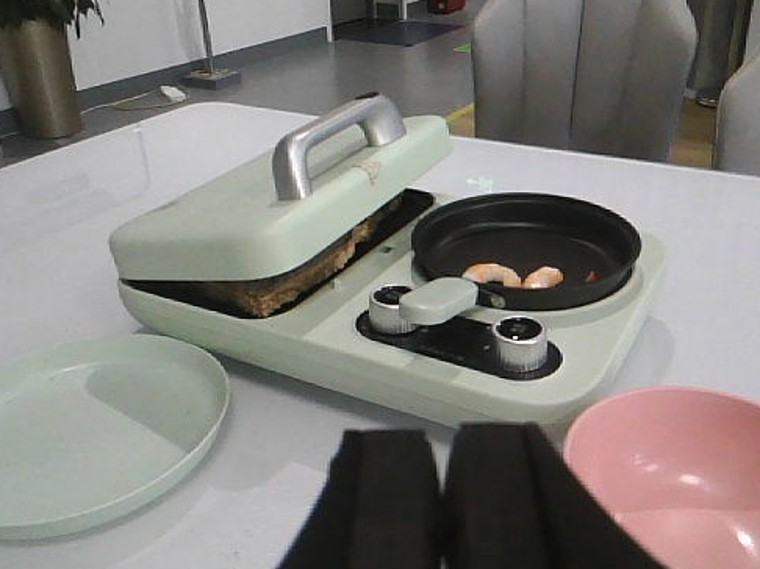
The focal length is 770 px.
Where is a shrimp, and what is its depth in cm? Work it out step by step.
Position in the image: (488, 272)
Edges: (467, 269), (519, 277)
Span in the image = sqrt((519 - 467)**2 + (277 - 269)**2) = 53 px
True span ~ 3.7 cm
Distance = focal length * true span / span in the image = 770 * 3.7 / 53 = 53.8 cm
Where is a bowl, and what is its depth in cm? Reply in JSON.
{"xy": [732, 494], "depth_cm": 41.0}
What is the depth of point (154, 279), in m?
0.52
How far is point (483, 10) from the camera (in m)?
1.71
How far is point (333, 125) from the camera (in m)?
0.52
